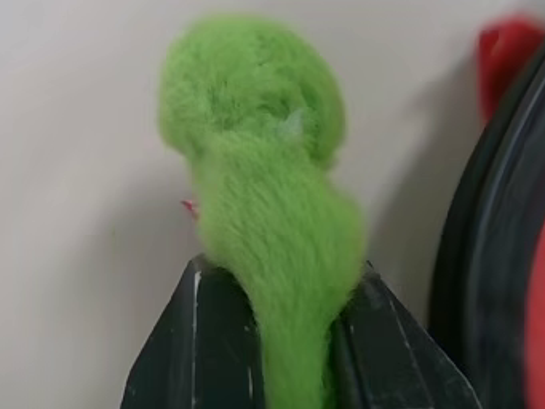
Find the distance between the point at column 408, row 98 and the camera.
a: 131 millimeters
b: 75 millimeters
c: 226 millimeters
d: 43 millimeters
a

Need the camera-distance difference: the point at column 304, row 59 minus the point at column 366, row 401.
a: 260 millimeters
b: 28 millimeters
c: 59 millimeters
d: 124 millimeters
b

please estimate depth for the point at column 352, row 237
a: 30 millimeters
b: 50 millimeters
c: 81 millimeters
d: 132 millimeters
c

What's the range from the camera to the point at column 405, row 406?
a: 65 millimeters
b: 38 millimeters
a

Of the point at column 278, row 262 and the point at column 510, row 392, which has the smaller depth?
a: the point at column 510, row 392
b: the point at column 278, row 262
b

